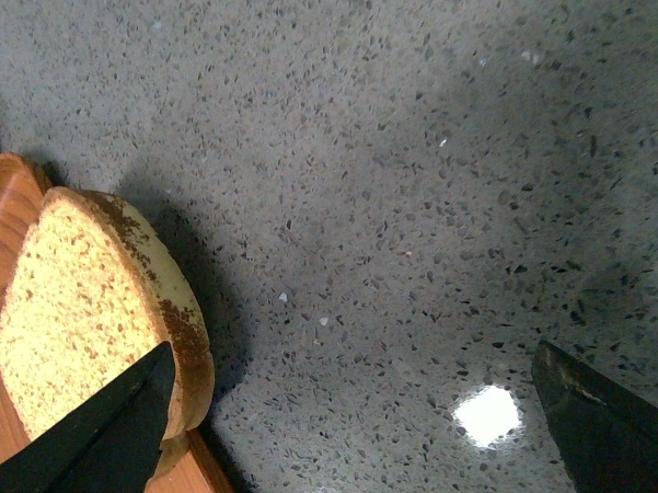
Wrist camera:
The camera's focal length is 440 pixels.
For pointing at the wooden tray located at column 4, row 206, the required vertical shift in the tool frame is down.
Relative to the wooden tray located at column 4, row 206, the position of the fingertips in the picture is lower.
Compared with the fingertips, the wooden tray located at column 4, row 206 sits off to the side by 18.3 cm left.
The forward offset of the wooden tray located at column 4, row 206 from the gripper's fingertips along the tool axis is 15.2 cm.
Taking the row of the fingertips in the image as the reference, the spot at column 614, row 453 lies below it.
